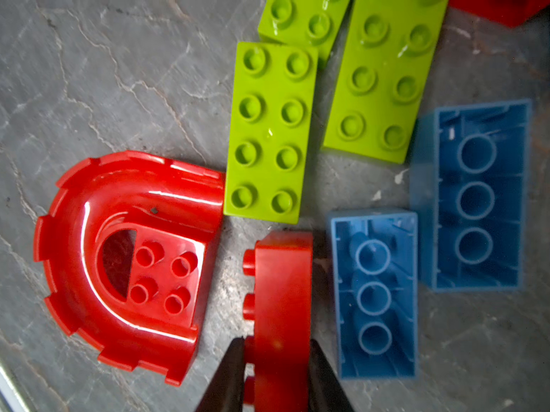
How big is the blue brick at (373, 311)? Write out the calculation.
Actual span: about 6.5 cm
Opposite edges: (371, 210), (375, 378)
Apparent span = sqrt((375 - 371)^2 + (378 - 210)^2) = 168 px
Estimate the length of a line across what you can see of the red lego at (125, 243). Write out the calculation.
Actual span: about 9.5 cm
Opposite edges: (101, 361), (144, 153)
Apparent span = sqrt((144 - 101)^2 + (361 - 153)^2) = 212 px
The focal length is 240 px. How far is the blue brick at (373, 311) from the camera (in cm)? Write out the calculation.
Distance from the camera = focal length * actual span / apparent span = 240 * 6.5 / 168 = 9.3 cm
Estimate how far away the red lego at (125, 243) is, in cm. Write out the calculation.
Distance from the camera = focal length * actual span / apparent span = 240 * 9.5 / 212 = 10.8 cm
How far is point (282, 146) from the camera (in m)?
0.09
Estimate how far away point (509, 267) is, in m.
0.09
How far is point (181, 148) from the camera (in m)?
0.12
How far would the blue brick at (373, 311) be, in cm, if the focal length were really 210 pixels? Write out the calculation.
Distance from the camera = focal length * actual span / apparent span = 210 * 6.5 / 168 = 8.1 cm
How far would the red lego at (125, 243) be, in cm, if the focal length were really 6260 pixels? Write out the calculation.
Distance from the camera = focal length * actual span / apparent span = 6260 * 9.5 / 212 = 280.5 cm
